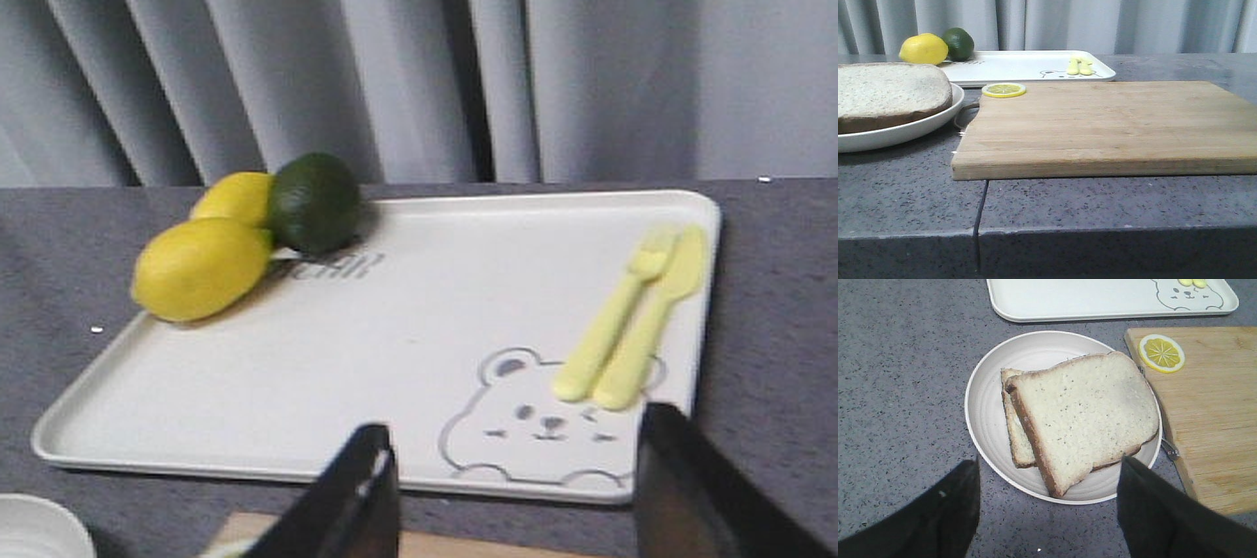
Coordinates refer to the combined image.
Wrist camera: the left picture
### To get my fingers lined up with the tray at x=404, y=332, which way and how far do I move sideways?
For the tray at x=404, y=332: 6.8 cm left.

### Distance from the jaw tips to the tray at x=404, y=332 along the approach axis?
39.0 cm from the fingertips.

